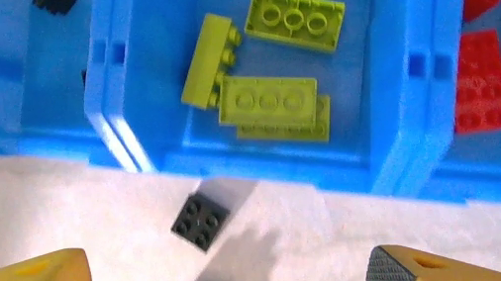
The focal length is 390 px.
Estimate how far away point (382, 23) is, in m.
0.23
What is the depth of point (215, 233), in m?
0.28
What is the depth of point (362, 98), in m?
0.27
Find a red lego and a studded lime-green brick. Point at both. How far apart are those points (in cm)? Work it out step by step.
Red lego: pixel (481, 111), depth ≈ 24.2 cm
Studded lime-green brick: pixel (303, 22), depth ≈ 27.1 cm
Offset across the image ≈ 12.3 cm
Depth offset = 27.1 - 24.2 = 2.9 cm
Distance = √(offset across the image² + depth offset²) = √(12.3² + 2.9²) = 12.6 cm
